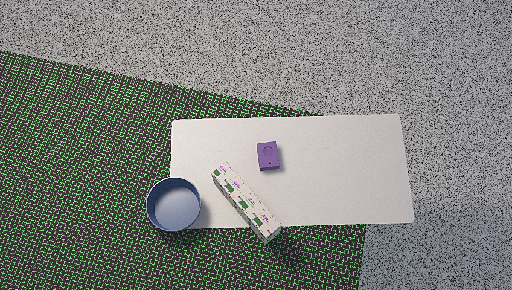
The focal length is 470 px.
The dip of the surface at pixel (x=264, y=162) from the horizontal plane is 0°.
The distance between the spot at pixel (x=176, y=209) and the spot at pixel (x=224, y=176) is 6.8 inches.
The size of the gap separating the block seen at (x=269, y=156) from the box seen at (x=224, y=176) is 2.6 inches.
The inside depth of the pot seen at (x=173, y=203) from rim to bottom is 2.0 inches.
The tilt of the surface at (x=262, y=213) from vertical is 90°.
